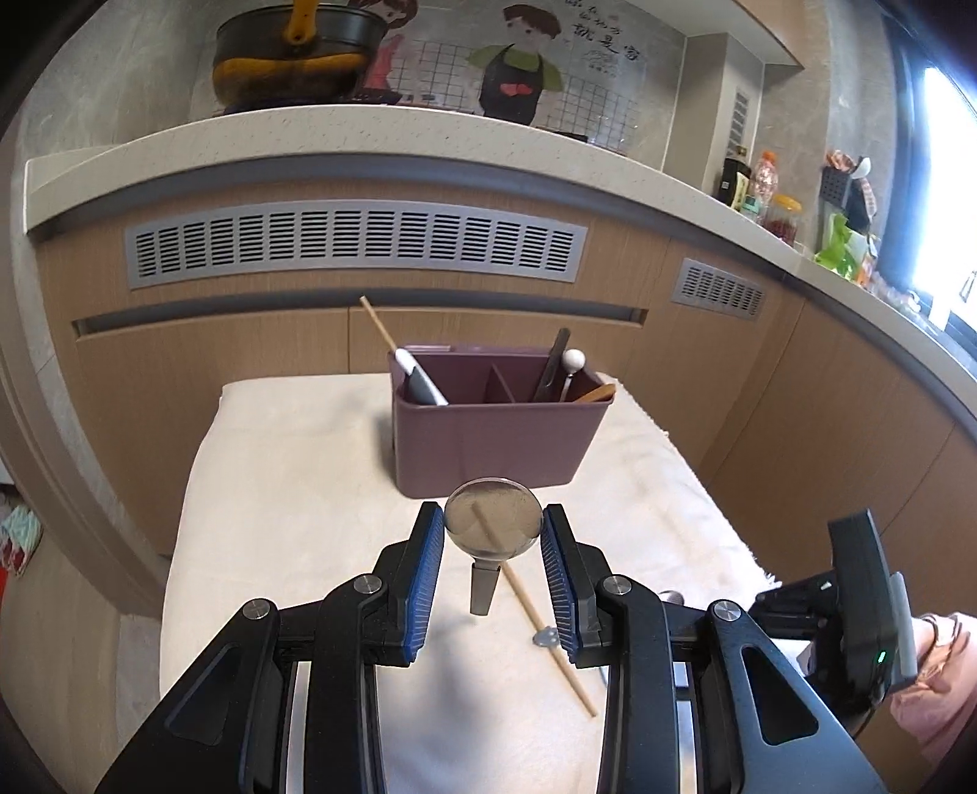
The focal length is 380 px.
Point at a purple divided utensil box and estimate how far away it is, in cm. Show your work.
Position in the image: (490, 431)
Edges: (392, 424), (606, 409)
Size in pixels = √((606 - 392)² + (424 - 409)²) = 215 px
Real size ≈ 17.8 cm
Distance from the camera = focal length · real size / size in pixels = 380 · 17.8 / 215 = 31.5 cm
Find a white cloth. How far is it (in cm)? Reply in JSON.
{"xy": [293, 502], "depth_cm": 28.9}
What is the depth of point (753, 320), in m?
0.637
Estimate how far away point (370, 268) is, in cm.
39.1
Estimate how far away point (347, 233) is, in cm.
35.7
